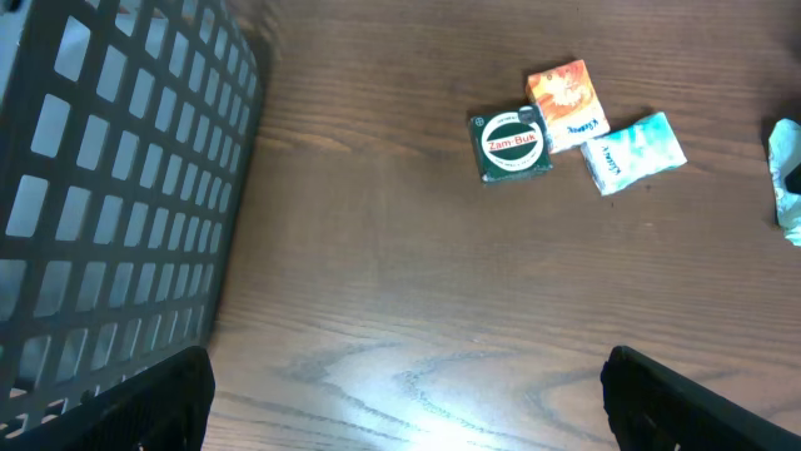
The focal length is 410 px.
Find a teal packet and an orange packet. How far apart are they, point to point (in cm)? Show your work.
Teal packet: pixel (638, 150), depth ≈ 35.4 cm
Orange packet: pixel (560, 88), depth ≈ 37.2 cm
Gap across the image ≈ 8.7 cm
Depth gap = 37.2 - 35.4 = 1.8 cm
Distance = sqrt(gap across the image^2 + depth gap^2) = sqrt(8.7^2 + 1.8^2) = 8.9 cm
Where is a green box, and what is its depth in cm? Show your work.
Position in the image: (510, 132)
Edge pixels: (475, 152), (549, 137)
Size in the image = sqrt((549 - 475)^2 + (152 - 137)^2) = 76 px
Physical size ≈ 6.8 cm
Depth = focal length * physical size / size in the image = 410 * 6.8 / 76 = 36.7 cm
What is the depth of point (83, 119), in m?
0.18
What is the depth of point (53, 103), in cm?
16.7
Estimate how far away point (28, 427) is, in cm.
18.2
